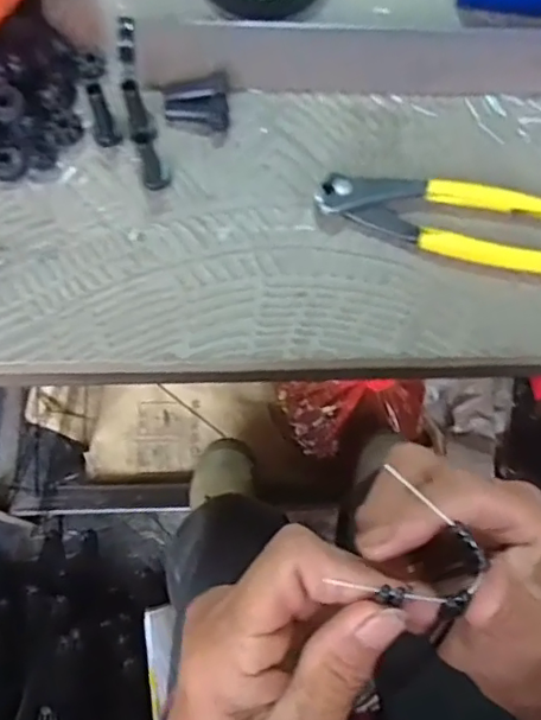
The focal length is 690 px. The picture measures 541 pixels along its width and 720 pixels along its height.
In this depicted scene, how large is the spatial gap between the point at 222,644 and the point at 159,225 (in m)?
0.259

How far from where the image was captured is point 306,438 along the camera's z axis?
1.036 m

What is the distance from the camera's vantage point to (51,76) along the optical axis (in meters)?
0.414

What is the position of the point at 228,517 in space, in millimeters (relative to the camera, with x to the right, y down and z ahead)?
(-37, 140, 604)

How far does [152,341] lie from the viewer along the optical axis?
14.62 inches

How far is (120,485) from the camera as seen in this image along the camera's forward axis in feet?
3.401

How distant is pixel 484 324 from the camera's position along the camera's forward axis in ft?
1.226

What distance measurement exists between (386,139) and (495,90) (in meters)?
0.078

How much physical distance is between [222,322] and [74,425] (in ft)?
2.718

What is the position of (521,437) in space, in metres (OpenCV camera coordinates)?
(0.450, 0.138, 1.204)

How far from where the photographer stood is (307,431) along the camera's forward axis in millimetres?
1035

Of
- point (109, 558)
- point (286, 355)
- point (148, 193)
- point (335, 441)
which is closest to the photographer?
point (286, 355)

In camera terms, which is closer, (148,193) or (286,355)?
(286,355)

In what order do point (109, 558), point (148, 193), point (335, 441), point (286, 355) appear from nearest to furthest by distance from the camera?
point (286, 355) → point (148, 193) → point (335, 441) → point (109, 558)

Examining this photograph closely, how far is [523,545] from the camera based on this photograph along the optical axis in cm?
24.1

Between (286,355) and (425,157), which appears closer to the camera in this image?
(286,355)

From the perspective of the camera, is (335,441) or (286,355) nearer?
(286,355)

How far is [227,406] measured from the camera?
1077mm

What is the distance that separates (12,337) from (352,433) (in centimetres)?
71.8

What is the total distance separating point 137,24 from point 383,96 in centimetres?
15.1

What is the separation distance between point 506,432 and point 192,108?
951mm

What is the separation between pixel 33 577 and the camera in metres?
1.027

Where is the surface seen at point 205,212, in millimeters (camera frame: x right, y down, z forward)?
(-36, -83, 400)
